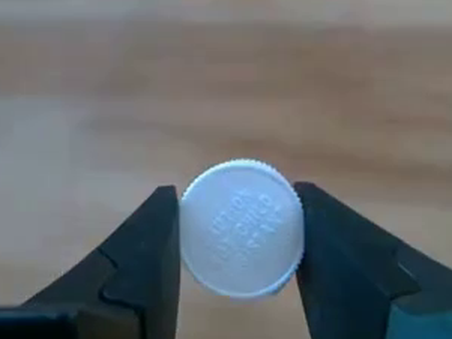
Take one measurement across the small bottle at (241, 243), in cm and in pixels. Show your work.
True size ≈ 2.7 cm
Endpoints: (241, 159), (241, 297)
Apparent size = 297 - 159 = 138 px
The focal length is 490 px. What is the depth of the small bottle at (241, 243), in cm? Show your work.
Depth = focal length * true size / apparent size = 490 * 2.7 / 138 = 9.6 cm
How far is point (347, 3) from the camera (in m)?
0.182
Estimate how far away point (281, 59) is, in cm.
18.9
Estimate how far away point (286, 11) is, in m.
0.188
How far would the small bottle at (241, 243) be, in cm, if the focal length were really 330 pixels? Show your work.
Depth = focal length * true size / apparent size = 330 * 2.7 / 138 = 6.5 cm
